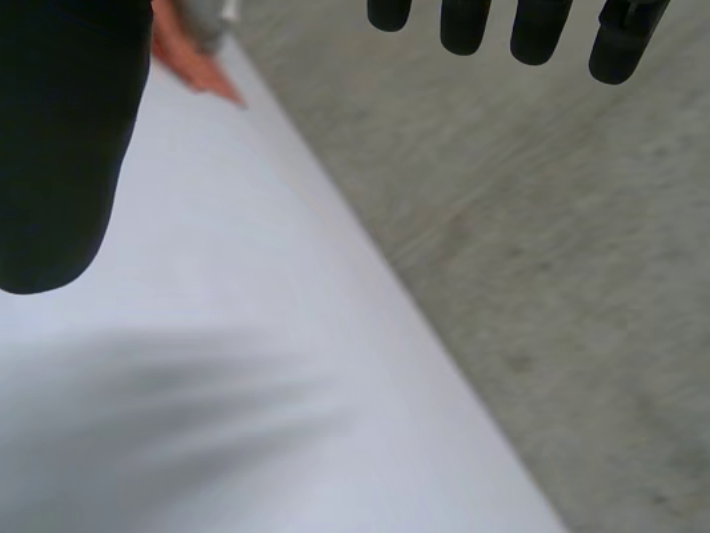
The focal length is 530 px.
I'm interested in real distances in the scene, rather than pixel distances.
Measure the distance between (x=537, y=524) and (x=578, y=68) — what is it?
0.537 m

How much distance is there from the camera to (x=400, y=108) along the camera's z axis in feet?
2.493

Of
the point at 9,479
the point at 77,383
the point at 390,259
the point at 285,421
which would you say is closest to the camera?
the point at 9,479

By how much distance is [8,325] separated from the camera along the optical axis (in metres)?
0.221

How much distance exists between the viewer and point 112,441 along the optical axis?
0.225m

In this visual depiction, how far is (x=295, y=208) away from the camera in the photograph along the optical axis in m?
0.580

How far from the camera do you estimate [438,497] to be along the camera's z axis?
41.2 centimetres

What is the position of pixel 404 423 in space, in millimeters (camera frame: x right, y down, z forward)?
(42, 132, 448)

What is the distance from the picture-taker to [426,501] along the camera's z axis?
39.4 centimetres

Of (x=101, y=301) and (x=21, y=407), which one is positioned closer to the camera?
(x=21, y=407)

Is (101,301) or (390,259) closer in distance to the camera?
(101,301)

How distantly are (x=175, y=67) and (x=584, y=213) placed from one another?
1.635 ft

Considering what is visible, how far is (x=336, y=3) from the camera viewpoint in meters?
0.828

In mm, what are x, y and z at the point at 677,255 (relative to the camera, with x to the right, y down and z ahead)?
(367, -13, 585)

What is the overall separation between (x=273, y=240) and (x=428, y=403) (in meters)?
0.219

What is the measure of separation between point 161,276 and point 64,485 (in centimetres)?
14.4

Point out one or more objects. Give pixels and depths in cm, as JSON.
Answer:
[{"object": "orange cloth", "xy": [192, 60], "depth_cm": 57.2}]

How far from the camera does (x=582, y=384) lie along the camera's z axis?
2.035 feet
